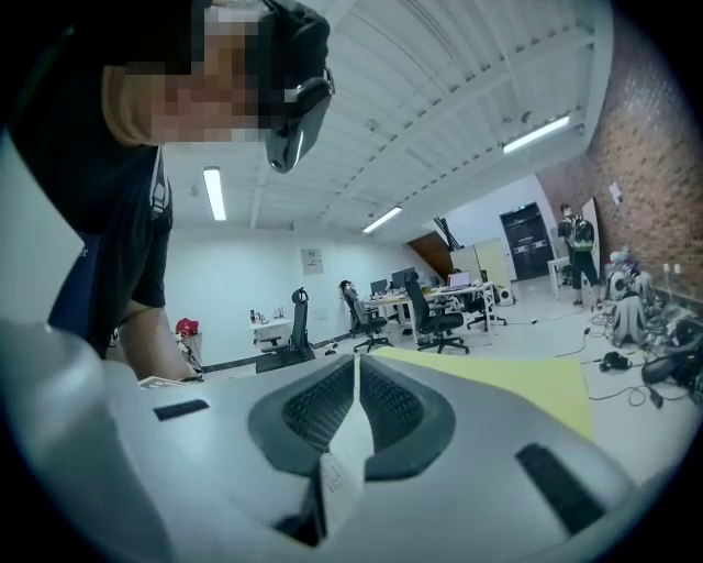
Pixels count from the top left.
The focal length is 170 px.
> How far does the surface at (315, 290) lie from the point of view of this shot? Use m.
Approx. 3.630 m
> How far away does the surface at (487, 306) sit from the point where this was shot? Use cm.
Approx. 169.6 cm
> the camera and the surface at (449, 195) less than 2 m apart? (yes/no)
No
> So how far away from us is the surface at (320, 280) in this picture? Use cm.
Approx. 374.5 cm
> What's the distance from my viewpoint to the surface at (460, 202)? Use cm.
Approx. 329.4 cm
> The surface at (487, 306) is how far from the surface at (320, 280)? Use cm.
Approx. 316.9 cm
